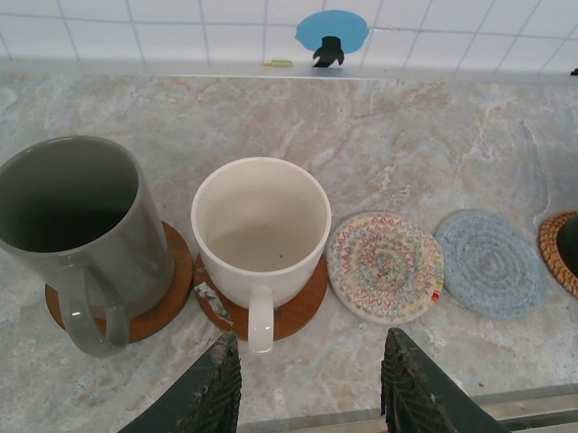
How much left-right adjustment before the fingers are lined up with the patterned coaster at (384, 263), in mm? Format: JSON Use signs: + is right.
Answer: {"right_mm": 66}
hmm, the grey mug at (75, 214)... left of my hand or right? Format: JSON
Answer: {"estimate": "left"}
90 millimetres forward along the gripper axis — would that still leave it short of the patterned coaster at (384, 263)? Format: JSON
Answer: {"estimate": true}
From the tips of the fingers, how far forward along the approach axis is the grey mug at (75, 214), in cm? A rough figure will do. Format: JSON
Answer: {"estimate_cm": 17}
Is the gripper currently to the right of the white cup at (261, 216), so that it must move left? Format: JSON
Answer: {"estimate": true}
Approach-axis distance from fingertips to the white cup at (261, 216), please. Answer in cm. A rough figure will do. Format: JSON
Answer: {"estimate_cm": 18}
